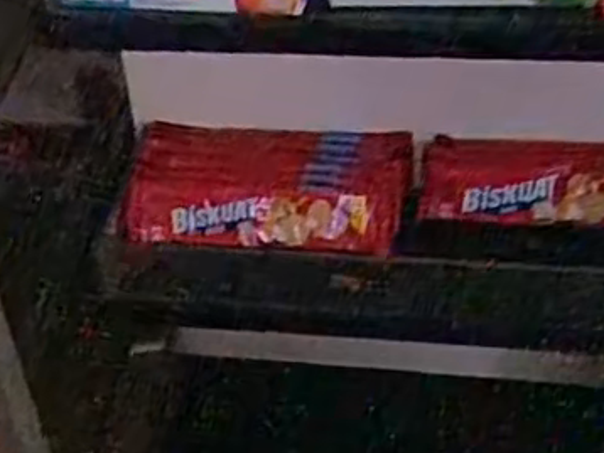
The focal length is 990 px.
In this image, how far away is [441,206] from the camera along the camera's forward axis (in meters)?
0.741

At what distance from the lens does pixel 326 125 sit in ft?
2.435

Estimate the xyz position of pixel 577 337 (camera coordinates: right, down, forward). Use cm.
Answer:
(21.7, 8.8, 78.7)

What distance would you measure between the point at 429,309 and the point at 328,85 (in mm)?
228

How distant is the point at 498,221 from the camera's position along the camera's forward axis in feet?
2.456

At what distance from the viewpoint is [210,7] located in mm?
564

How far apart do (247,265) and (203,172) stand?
77mm

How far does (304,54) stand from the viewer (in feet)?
1.859

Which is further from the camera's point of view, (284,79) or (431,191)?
(431,191)

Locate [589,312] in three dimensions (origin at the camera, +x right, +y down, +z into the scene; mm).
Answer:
(222, 67, 775)

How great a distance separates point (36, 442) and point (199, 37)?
35.5 centimetres

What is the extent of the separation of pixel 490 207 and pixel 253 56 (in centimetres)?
25.5

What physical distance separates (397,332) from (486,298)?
0.073 m

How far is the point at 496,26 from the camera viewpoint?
55.1 centimetres

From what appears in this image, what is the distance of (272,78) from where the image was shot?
60.9cm

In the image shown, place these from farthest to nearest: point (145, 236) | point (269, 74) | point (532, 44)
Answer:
point (145, 236)
point (269, 74)
point (532, 44)

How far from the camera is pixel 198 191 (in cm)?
73.1

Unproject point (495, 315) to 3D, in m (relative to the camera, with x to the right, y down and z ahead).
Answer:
(0.150, 0.070, 0.778)

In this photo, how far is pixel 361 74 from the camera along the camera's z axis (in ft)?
1.948

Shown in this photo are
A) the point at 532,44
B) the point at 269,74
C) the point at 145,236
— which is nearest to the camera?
the point at 532,44

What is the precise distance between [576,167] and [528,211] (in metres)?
0.046

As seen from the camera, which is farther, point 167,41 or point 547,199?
point 547,199

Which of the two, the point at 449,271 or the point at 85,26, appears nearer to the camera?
the point at 85,26
